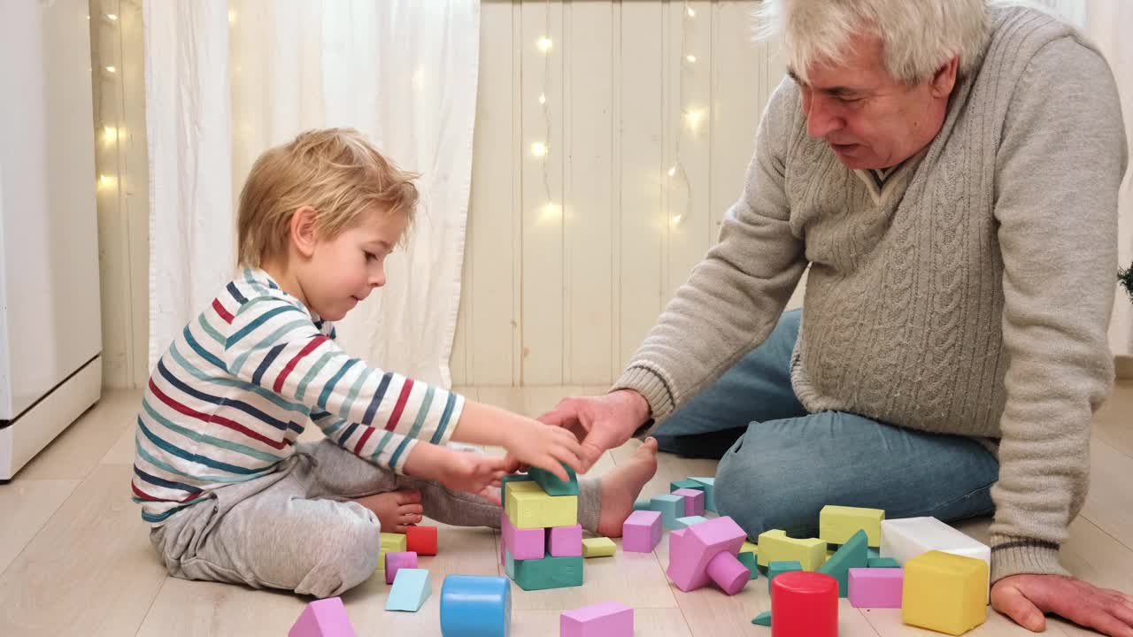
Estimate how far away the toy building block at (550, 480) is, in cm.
149.3
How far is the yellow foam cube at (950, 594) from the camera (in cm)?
135.8
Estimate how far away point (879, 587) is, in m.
1.438
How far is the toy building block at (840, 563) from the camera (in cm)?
147.8
